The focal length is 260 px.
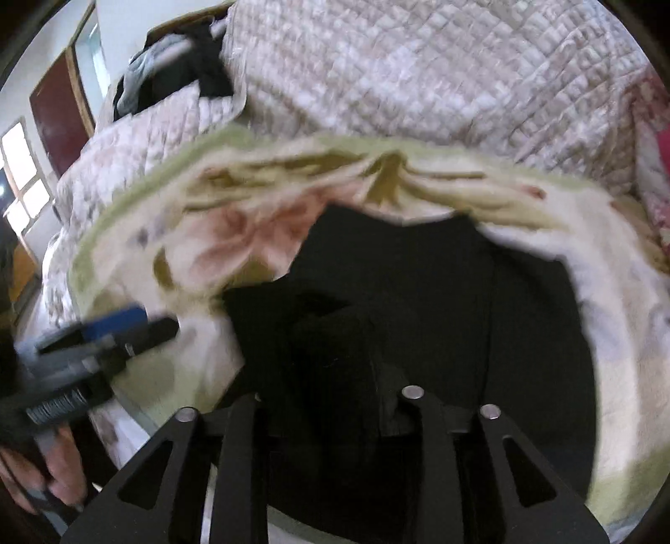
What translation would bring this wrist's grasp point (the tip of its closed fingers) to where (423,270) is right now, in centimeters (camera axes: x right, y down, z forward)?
(5.2, -4.3, 1.6)

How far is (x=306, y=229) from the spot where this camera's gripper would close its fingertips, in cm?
13.9

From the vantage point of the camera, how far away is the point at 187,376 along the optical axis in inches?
5.80

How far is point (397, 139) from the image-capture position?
370 mm

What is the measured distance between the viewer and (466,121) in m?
0.324

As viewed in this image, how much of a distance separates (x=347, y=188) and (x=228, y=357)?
0.224 metres

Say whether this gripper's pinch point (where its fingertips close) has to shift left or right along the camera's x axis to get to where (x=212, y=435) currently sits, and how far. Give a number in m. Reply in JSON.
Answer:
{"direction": "left", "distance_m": 0.040}

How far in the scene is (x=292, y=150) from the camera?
358mm

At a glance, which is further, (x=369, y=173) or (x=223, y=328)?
(x=369, y=173)

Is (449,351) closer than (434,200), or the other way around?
(449,351)

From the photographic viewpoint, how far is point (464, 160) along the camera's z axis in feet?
0.957

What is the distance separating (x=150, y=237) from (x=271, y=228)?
15.6 centimetres

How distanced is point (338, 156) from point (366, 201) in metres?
0.147

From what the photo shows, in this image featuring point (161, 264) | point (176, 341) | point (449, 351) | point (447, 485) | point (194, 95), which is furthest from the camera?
point (194, 95)

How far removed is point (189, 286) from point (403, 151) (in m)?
0.337

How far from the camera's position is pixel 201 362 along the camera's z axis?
0.154 meters

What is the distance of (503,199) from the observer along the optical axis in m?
0.227

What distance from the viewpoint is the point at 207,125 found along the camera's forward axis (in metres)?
0.421

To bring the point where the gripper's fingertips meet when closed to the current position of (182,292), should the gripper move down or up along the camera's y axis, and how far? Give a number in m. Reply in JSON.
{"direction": "up", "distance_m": 0.026}

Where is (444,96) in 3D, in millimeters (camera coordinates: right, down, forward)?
(187, -309, 320)

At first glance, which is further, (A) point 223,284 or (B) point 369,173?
(B) point 369,173

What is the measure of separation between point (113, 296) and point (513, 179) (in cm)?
51.2

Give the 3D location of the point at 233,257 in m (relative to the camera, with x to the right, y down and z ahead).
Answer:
(-0.097, -0.023, 0.238)

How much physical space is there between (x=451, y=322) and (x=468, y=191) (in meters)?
0.199

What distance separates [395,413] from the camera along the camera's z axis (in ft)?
0.240

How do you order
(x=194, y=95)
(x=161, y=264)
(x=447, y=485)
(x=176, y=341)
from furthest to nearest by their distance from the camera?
1. (x=194, y=95)
2. (x=161, y=264)
3. (x=176, y=341)
4. (x=447, y=485)

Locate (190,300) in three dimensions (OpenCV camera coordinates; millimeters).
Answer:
(-124, 17, 200)
